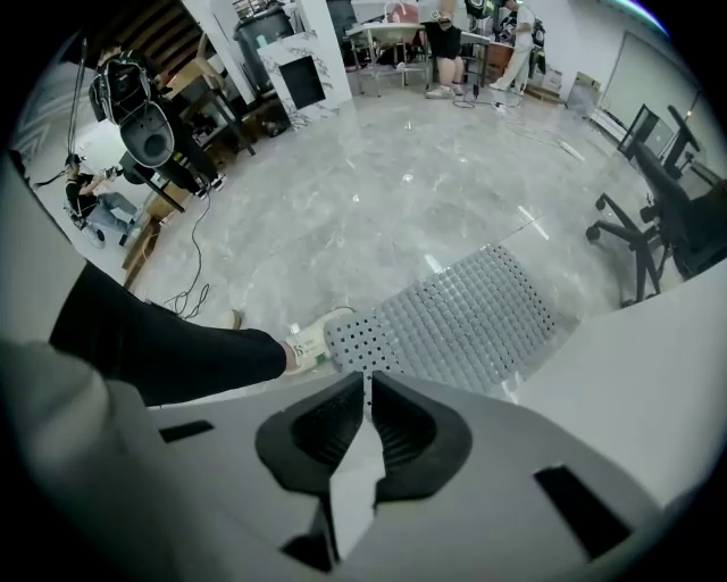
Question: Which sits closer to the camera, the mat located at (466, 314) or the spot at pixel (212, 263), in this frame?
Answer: mat located at (466, 314)

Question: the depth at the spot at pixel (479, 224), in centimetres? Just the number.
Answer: 52.7

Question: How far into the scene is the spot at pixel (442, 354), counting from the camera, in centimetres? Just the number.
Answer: 42.1

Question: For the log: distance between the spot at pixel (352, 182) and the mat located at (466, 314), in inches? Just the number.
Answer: 27.9

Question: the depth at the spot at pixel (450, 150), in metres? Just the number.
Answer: 0.699

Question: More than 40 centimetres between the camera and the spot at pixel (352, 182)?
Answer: Yes

